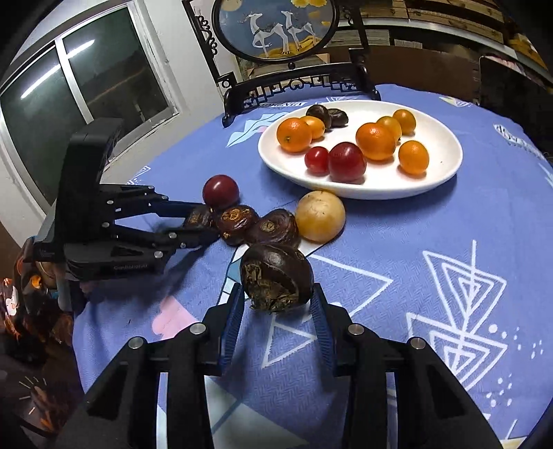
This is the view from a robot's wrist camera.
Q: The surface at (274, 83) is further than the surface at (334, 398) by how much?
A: 35.1 cm
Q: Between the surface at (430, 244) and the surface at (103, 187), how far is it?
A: 31.1 cm
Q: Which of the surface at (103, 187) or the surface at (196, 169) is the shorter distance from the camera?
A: the surface at (103, 187)
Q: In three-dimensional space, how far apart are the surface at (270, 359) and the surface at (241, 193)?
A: 18.6 cm
